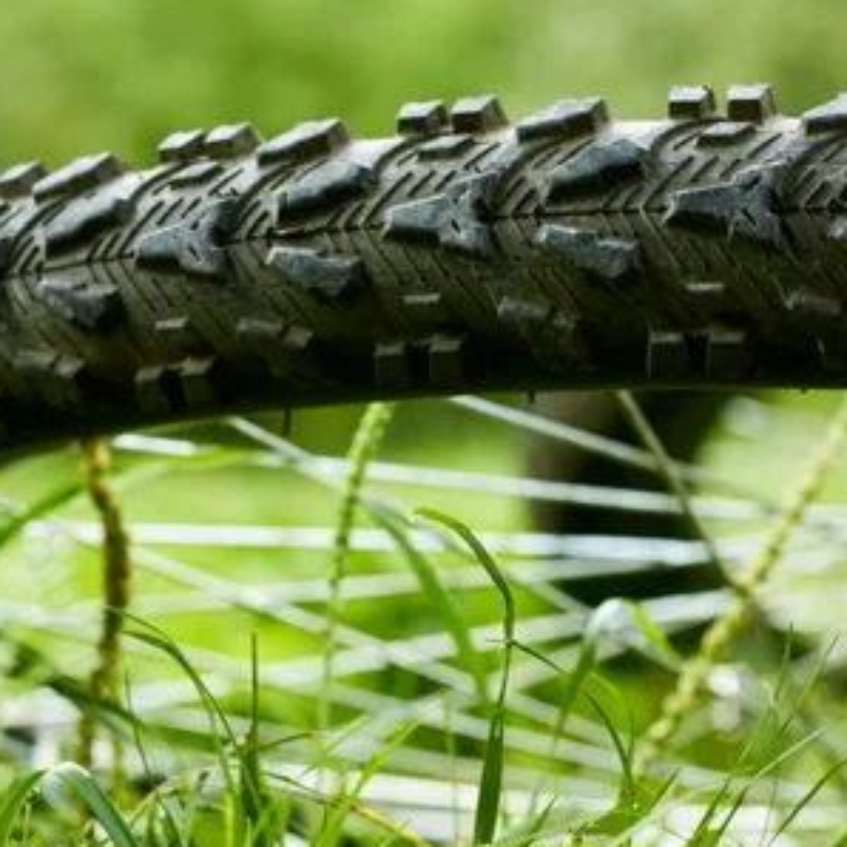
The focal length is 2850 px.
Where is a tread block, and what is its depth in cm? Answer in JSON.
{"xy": [734, 211], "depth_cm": 58.5}
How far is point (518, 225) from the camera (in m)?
0.61
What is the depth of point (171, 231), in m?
0.65
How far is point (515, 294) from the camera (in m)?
0.61
